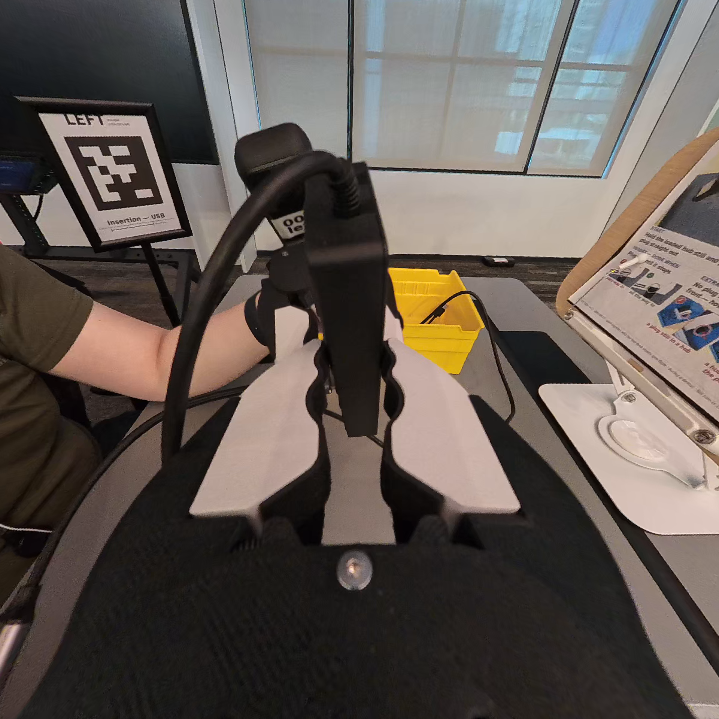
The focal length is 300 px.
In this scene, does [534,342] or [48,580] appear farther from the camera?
[534,342]

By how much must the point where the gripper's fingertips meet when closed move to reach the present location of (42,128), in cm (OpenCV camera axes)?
(-66.4, -47.8, 48.7)

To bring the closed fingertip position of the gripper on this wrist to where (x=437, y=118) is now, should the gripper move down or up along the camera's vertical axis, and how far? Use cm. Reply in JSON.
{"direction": "up", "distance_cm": 193.7}

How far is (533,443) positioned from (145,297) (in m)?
2.606

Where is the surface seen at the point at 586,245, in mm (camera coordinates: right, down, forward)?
(2259, -1130, 3000)

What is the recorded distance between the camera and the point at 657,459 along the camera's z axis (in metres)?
0.374

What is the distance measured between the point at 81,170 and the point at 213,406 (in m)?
0.720

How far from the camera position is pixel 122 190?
2.514ft

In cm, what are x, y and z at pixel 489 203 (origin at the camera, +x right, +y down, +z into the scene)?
(118.4, -141.6, 274.5)

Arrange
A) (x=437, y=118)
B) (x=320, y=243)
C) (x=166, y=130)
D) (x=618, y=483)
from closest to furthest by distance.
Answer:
(x=320, y=243) < (x=618, y=483) < (x=166, y=130) < (x=437, y=118)

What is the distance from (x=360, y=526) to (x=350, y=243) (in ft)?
1.022

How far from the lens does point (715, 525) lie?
1.048ft

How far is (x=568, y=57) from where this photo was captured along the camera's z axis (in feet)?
7.345

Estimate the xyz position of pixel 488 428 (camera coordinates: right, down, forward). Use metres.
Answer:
(0.035, 0.019, 0.083)

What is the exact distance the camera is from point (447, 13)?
208.6 centimetres

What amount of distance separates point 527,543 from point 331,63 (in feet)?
10.138

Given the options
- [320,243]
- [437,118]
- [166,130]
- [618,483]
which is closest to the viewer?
[320,243]

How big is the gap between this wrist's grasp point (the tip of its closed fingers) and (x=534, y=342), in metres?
0.559

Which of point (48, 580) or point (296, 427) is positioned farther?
point (48, 580)

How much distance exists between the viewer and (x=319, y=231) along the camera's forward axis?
0.080m

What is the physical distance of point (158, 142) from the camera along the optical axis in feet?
2.517

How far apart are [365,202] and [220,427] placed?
0.074 m

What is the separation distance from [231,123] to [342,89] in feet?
2.912

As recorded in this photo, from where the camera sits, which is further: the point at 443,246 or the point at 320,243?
the point at 443,246

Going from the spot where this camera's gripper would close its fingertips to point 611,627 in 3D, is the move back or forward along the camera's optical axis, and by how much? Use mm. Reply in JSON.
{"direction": "back", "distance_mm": 98}

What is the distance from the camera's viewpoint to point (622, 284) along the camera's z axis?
35.1cm

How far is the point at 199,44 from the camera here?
1831mm
